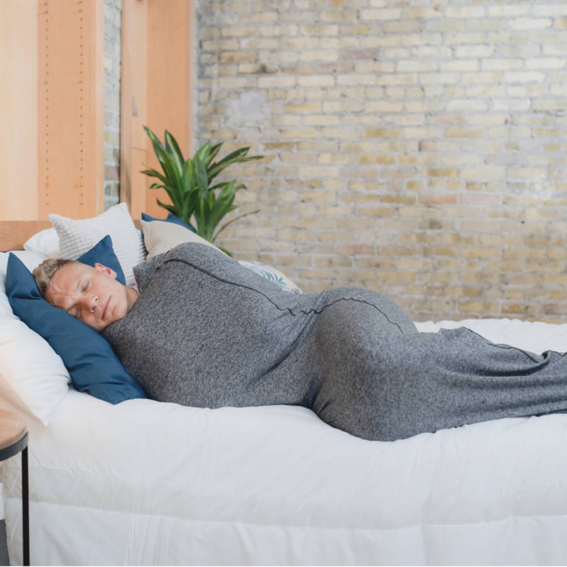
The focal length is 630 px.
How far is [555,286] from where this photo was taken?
13.5 feet

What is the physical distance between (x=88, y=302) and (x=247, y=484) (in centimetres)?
72

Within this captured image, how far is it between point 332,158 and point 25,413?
3092 mm

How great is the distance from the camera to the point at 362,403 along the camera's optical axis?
148cm

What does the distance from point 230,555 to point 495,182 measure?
10.9 ft

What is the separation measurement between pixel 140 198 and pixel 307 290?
1261 mm

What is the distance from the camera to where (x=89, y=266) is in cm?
189

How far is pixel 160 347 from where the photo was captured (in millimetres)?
1683

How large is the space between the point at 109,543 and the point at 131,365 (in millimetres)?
467

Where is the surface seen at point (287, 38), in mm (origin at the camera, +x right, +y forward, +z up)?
(27, 4223, 1630)

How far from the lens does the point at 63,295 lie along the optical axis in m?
1.80

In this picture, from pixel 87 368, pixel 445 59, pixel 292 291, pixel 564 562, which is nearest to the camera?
pixel 564 562

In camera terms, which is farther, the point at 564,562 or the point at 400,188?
the point at 400,188

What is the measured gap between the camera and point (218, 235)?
440 centimetres

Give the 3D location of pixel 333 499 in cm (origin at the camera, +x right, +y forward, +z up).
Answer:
(11, 137, -47)

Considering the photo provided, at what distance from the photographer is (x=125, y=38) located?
3.29 m

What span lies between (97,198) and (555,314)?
2.93 m

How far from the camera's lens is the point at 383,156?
13.7 ft

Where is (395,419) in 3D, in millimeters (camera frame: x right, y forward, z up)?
(256, 1453, -312)

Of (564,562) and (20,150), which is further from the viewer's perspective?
(20,150)

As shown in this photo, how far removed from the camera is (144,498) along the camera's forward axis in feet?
4.71

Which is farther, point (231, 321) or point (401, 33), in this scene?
point (401, 33)

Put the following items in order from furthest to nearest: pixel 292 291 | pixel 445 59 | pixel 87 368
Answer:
pixel 445 59, pixel 292 291, pixel 87 368
